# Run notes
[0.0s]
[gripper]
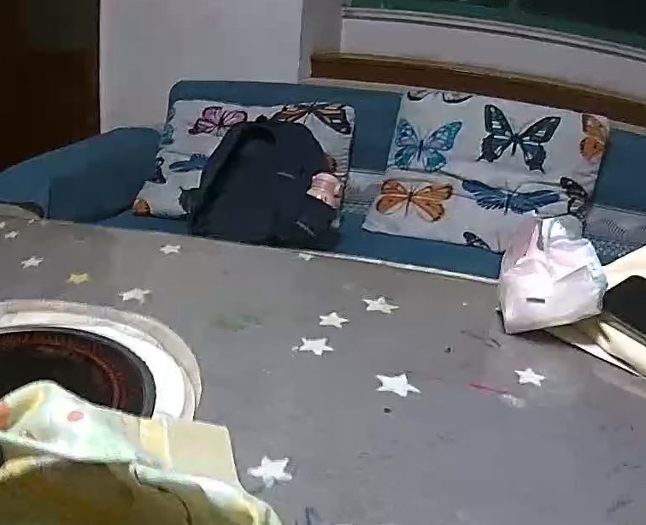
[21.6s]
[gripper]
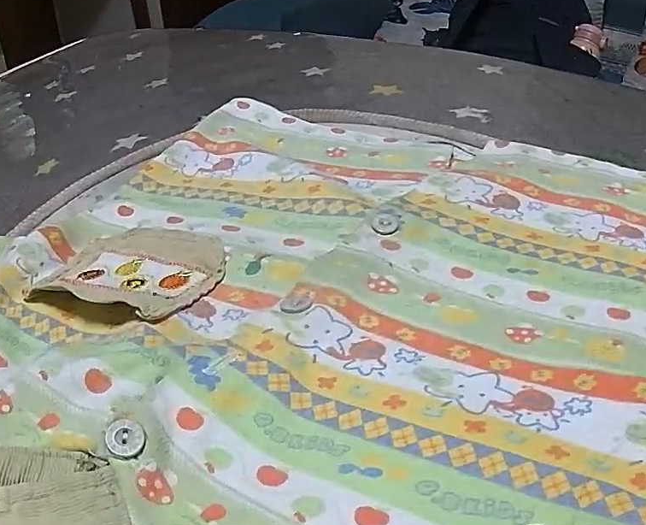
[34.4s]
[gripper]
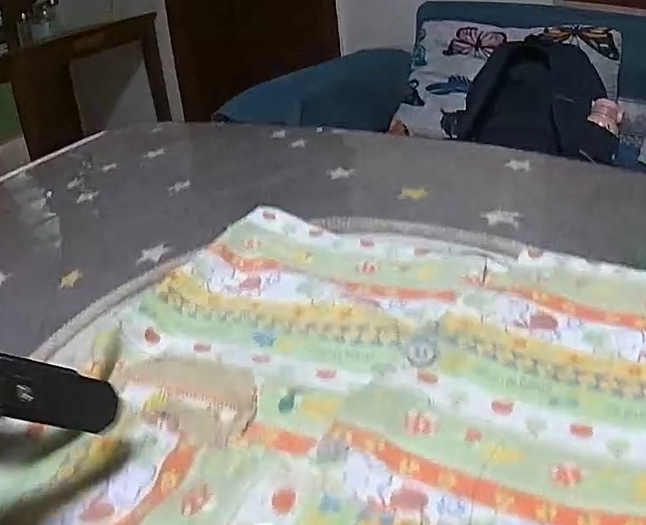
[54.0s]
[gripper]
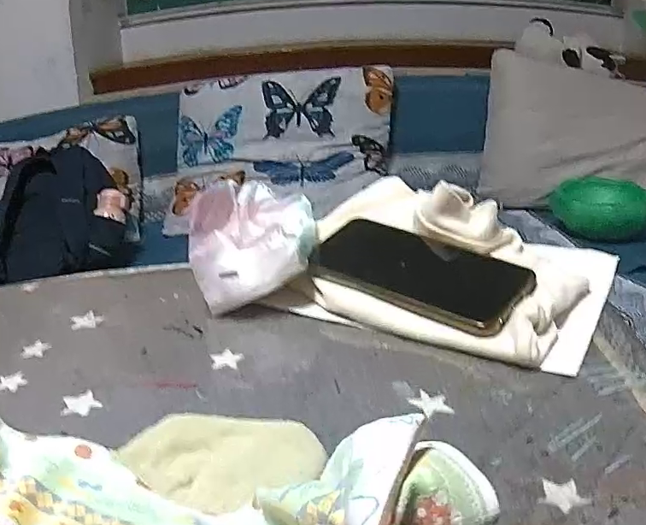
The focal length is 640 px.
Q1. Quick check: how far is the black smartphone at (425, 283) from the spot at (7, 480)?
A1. Roughly 0.30 m in a straight line.

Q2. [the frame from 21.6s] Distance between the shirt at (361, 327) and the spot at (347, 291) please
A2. Around 0.02 m.

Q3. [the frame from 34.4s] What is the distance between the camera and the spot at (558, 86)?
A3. 1.33 m, roughly.

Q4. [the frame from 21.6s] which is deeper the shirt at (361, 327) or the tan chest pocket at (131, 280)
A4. The tan chest pocket is further.

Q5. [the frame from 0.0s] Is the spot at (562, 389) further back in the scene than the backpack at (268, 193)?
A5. No

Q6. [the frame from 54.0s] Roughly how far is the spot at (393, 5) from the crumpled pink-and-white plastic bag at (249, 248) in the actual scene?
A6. I get 2.20 m.

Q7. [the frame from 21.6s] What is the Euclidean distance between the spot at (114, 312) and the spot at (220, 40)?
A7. approx 0.49 m

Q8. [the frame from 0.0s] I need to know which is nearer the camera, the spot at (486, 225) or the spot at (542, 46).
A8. The closer one is the spot at (486, 225).

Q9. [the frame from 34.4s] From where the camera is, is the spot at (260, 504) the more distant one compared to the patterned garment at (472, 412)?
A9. No

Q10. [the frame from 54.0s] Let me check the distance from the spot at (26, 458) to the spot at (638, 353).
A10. Looks like 0.38 m.

